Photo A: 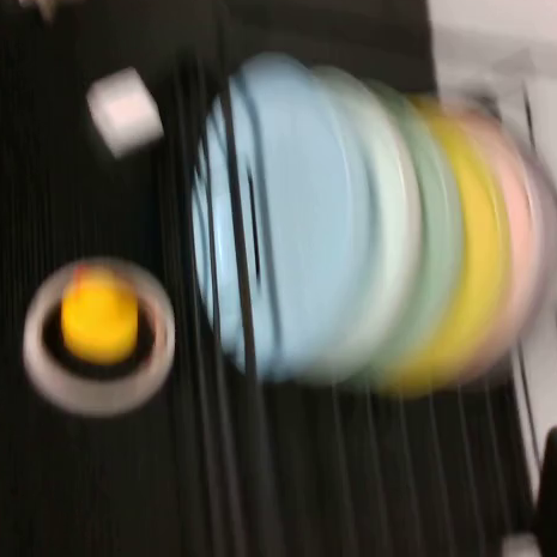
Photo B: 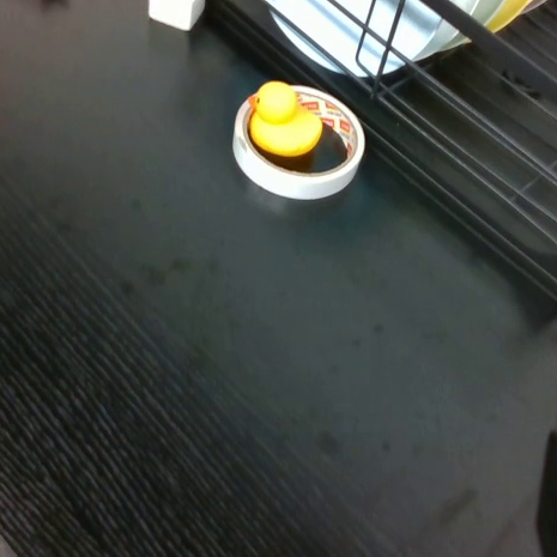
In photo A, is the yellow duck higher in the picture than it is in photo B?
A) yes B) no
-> B)
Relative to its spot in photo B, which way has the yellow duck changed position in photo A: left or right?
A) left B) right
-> A)
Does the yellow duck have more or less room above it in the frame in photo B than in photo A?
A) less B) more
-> A)
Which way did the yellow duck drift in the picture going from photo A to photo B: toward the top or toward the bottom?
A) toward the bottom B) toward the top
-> B)
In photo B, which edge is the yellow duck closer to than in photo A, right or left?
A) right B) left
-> A)
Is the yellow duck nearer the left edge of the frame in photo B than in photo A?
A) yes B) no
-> B)
